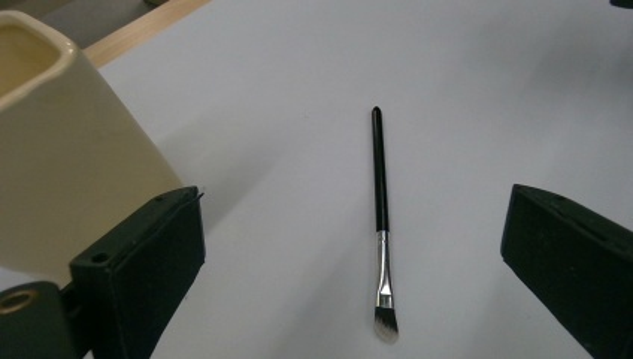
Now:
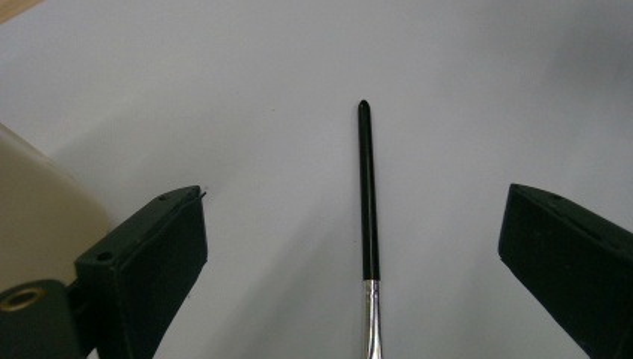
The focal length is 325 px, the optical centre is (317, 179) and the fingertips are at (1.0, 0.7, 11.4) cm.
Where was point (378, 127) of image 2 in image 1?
[389, 129]
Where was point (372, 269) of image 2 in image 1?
[383, 224]
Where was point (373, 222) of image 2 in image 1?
[384, 193]
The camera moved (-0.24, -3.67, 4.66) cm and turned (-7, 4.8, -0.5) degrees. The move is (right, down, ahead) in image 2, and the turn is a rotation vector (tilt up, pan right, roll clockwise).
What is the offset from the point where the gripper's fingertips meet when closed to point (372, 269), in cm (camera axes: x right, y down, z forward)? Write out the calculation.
Same point in image 1: (383, 224)
Lens distortion: small
Corrected for the turn = (383, 224) rotated by (7, -4.8, 0.5) degrees = (354, 184)
Parallax in y = 184 − 269 = -85 px
Pixels from centre = 184 − 179 = 5 px
Depth = (focal length × move down − pixels from centre × move ahead) ÷ parallax = (325 × (-3.67) − 5 × 4.66) ÷ (-85) = (-1192.75 − 23.3) ÷ (-85) = -1216.05 ÷ (-85) = 14.3 cm
Right of the camera = (x − centre x) × depth ÷ focal length = (372 − 317) × 14.3 ÷ 325 = 2.4 cm
Down from the camera = (y − centre y) × depth ÷ focal length = (269 − 179) × 14.3 ÷ 325 = 4.0 cm
From the fingertips = (right, down, depth) − fingertips = (2.4, 4.0, 14.3) − (1.0, 0.7, 11.4) = (1.4, 3.3, 2.9) cm
Between the fingers? no
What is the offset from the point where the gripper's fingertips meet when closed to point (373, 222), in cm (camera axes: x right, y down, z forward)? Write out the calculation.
Same point in image 1: (384, 193)
Lens distortion: small
Corrected for the turn = (384, 193) rotated by (7, -4.8, 0.5) degrees = (356, 154)
Parallax in y = 154 − 222 = -68 px
Pixels from centre = 154 − 179 = -25 px
Depth = (focal length × move down − pixels from centre × move ahead) ÷ parallax = (325 × (-3.67) − (-25) × 4.66) ÷ (-68) = (-1192.75 − (-116.5)) ÷ (-68) = -1076.25 ÷ (-68) = 15.8 cm
Right of the camera = (x − centre x) × depth ÷ focal length = (373 − 317) × 15.8 ÷ 325 = 2.7 cm
Down from the camera = (y − centre y) × depth ÷ focal length = (222 − 179) × 15.8 ÷ 325 = 2.1 cm
From the fingertips = (right, down, depth) − fingertips = (2.7, 2.1, 15.8) − (1.0, 0.7, 11.4) = (1.7, 1.4, 4.4) cm
Between the fingers? no
